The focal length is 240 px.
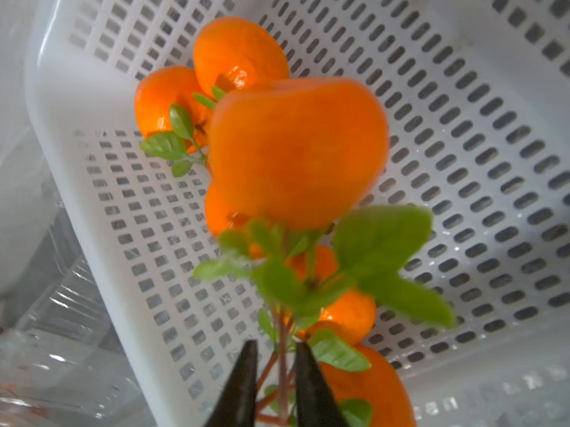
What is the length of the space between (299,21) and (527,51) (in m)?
0.13

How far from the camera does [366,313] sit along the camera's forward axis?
0.14 meters

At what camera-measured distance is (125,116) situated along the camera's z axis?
19.3 cm

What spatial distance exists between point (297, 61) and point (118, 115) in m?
0.14

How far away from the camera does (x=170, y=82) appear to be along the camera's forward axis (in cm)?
16.1

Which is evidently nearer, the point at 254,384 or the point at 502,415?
the point at 254,384

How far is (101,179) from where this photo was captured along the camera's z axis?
0.16 metres

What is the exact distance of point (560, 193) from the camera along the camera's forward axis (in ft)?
0.42

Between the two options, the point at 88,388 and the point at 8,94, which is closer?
the point at 8,94

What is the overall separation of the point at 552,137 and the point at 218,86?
0.580 ft

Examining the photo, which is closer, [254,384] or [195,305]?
[254,384]

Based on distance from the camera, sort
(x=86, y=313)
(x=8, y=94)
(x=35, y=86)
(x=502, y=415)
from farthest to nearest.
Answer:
(x=86, y=313), (x=8, y=94), (x=35, y=86), (x=502, y=415)

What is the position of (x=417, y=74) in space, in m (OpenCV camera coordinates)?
(0.080, -0.078, 0.149)

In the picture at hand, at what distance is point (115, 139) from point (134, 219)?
0.212 ft

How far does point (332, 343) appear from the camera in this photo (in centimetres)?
11.9

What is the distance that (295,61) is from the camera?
18.1 cm

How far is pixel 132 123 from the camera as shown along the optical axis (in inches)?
7.66

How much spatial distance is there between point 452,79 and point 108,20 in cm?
22.0

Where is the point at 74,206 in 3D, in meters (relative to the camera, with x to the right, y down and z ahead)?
(-0.128, -0.004, 0.144)

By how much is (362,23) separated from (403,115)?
0.06 meters

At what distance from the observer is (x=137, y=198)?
166 mm

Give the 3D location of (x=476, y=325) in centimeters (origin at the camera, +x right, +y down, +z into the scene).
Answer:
(11.4, 6.2, 14.7)

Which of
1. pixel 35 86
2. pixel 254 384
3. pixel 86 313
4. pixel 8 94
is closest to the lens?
pixel 254 384
